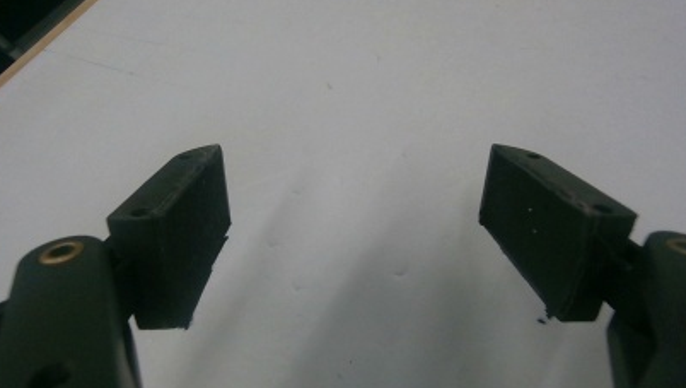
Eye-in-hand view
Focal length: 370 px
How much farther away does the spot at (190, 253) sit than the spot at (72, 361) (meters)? 0.037m farther.
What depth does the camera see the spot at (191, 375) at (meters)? Roughly 0.127m from the viewpoint.
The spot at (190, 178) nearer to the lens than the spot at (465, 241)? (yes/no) yes
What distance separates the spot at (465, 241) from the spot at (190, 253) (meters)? The distance is about 0.085m.
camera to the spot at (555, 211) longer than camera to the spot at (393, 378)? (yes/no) no
